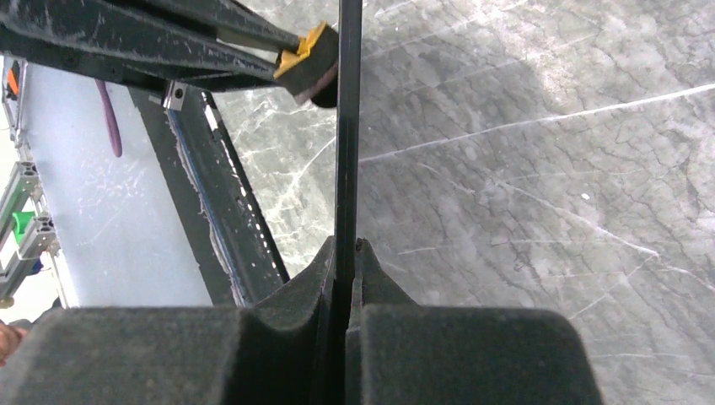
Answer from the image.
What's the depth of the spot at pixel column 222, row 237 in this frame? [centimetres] Approx. 40 centimetres.
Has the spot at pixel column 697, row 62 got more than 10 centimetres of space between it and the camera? Yes.
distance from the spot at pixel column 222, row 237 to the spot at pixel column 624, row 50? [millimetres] Approx. 378 millimetres.
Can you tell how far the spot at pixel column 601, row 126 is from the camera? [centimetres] Approx. 21 centimetres.
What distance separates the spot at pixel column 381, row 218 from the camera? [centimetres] Approx. 29 centimetres.
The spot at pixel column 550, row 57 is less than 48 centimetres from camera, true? Yes.
